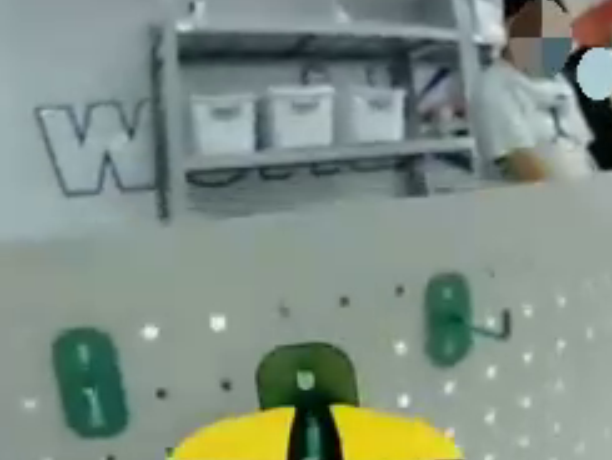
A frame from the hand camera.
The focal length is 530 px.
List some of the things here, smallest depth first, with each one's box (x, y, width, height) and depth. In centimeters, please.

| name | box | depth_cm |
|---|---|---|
| white storage bin | [190, 95, 67, 60] | 213.1 |
| white storage bin | [262, 85, 73, 65] | 218.9 |
| white storage bin | [337, 85, 68, 60] | 234.5 |
| grey metal shelf | [175, 22, 287, 40] | 235.3 |

